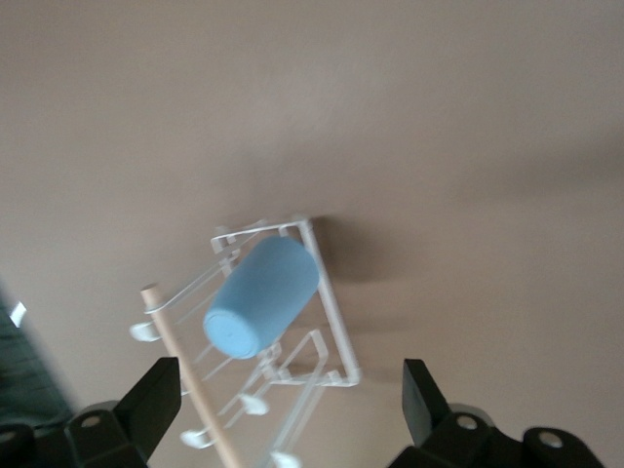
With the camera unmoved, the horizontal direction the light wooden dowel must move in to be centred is right.
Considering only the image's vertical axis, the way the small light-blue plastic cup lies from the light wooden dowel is up.
